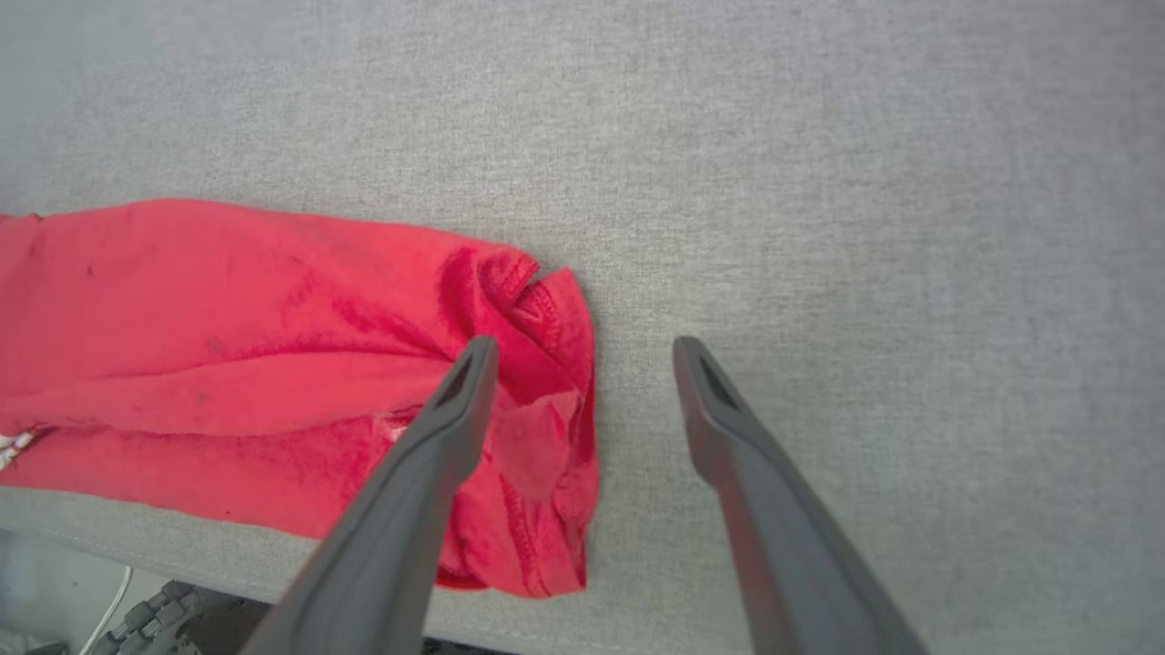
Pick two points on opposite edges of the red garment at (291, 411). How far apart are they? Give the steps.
Actual span: about 12.4 cm
Opposite edges: (276, 529), (316, 215)
Apparent span = sqrt((316 - 276)^2 + (529 - 215)^2) = 317 px
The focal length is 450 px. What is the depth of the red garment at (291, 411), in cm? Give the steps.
Distance = focal length * actual span / apparent span = 450 * 12.4 / 317 = 17.6 cm
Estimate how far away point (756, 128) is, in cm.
15.5
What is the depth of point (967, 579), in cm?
13.0
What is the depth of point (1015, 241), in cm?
13.5
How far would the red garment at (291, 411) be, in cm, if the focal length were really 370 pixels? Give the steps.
Distance = focal length * actual span / apparent span = 370 * 12.4 / 317 = 14.5 cm
